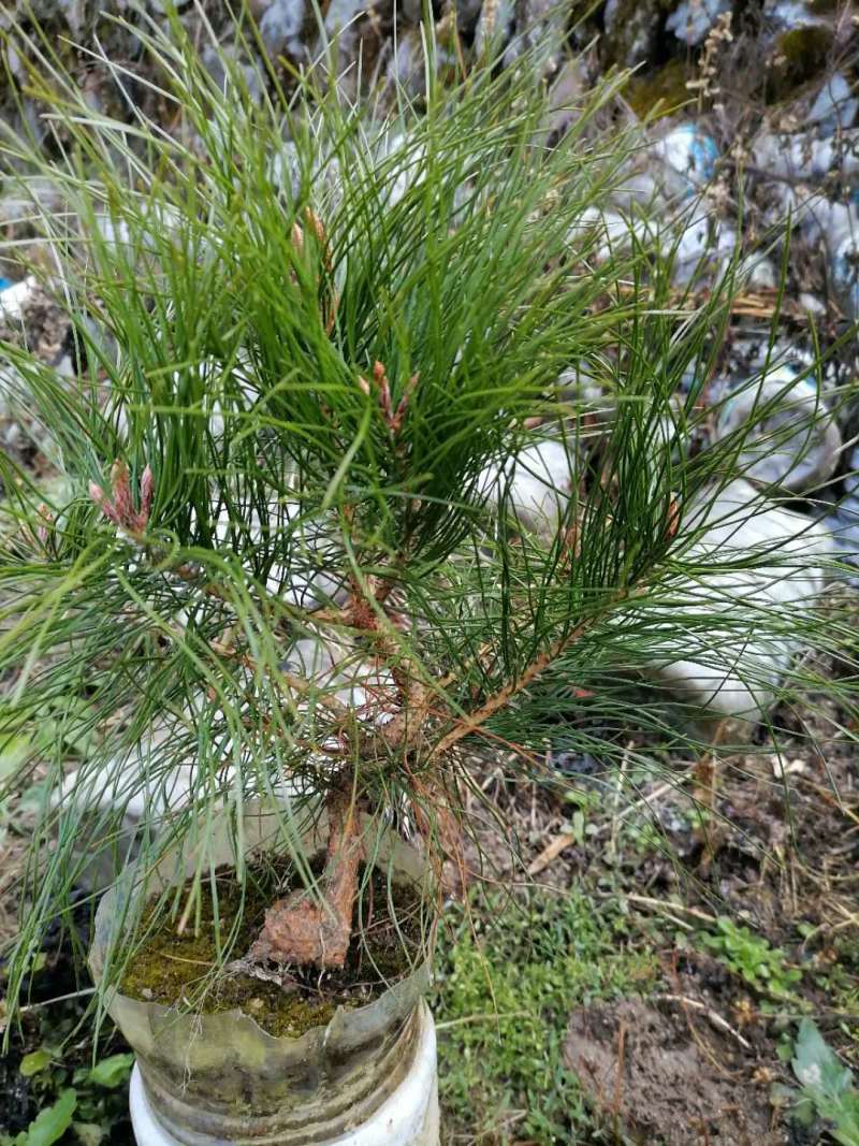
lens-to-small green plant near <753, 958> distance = 0.967 m
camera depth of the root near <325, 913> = 0.595 m
